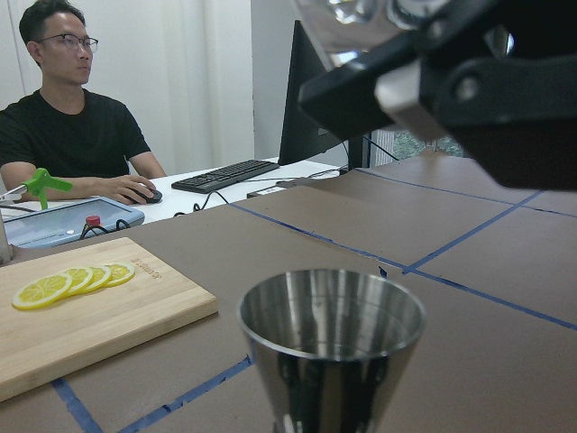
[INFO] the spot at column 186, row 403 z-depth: 32 cm
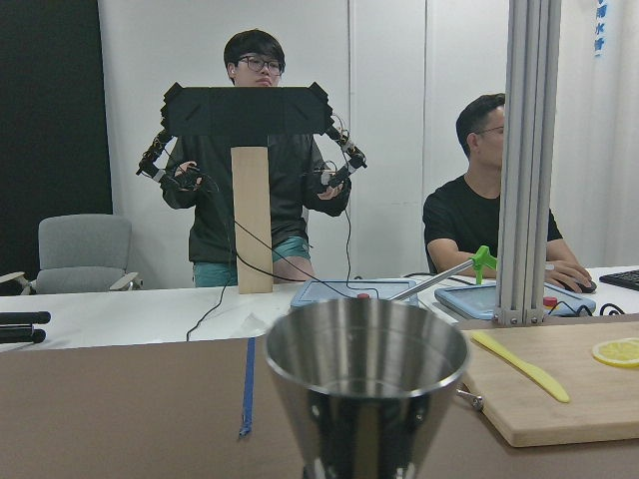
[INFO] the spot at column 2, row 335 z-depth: 88 cm
